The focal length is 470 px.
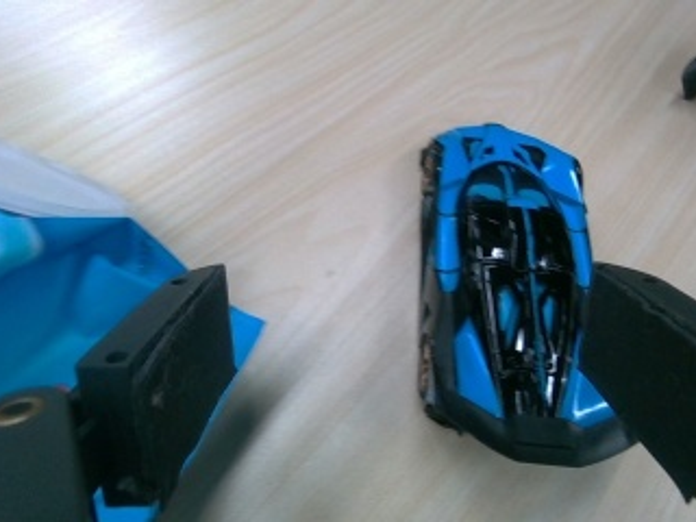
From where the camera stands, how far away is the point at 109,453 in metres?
0.066

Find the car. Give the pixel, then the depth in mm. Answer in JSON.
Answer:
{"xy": [510, 316], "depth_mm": 157}

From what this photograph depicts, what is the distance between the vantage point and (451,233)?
0.179 metres

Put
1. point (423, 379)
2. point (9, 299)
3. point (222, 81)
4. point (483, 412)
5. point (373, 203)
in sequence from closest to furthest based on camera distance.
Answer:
point (9, 299) → point (483, 412) → point (423, 379) → point (373, 203) → point (222, 81)

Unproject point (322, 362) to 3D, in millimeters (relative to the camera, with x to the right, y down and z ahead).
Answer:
(-9, 38, 176)

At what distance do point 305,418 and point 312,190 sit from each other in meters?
0.100

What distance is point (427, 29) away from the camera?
0.279 m

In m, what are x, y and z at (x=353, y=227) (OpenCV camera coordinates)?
(0.003, -0.015, 0.207)

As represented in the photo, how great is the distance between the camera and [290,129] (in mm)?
232

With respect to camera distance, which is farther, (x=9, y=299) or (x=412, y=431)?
(x=412, y=431)

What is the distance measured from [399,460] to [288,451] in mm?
38

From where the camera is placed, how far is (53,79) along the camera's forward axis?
0.238 metres

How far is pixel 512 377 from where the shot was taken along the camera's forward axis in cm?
14.9

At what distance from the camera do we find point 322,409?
168 millimetres

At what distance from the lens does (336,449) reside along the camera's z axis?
162mm

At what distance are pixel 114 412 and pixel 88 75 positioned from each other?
233mm

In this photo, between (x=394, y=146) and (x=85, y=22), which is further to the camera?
(x=85, y=22)

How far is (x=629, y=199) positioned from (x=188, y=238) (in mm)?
207
